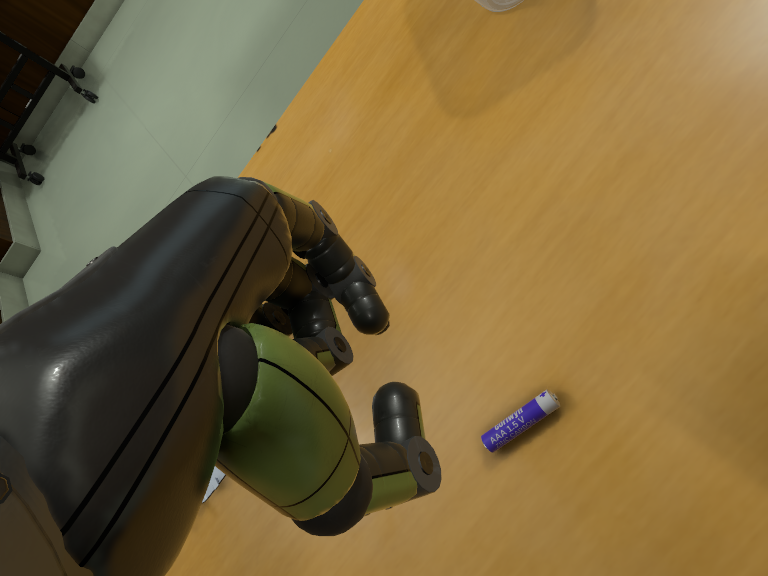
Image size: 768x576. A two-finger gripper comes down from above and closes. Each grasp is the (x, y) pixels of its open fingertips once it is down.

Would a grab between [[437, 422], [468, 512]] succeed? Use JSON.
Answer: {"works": false, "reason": "misses"}

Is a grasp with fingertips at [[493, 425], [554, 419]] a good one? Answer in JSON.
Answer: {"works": false, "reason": "too_narrow"}

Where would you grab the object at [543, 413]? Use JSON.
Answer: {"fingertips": [[506, 395], [541, 451]]}

